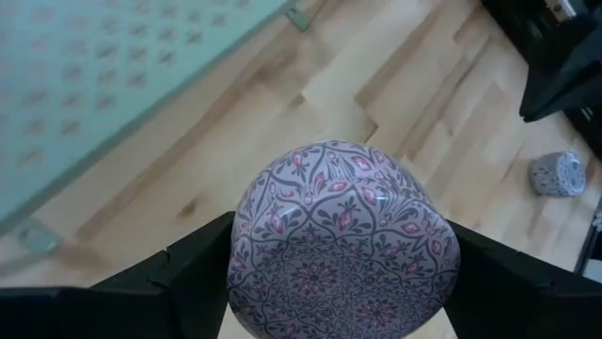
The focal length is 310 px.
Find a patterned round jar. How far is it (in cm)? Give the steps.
Position in the image: (343, 269)
Endpoints: (232, 240), (456, 240)
Size in pixels = 456 - 232 = 224 px
Physical size ≈ 5.9 cm
Depth = focal length × physical size / size in pixels = 310 × 5.9 / 224 = 8.2 cm
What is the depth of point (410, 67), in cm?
38.3
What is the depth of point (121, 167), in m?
0.25
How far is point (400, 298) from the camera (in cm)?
8.3
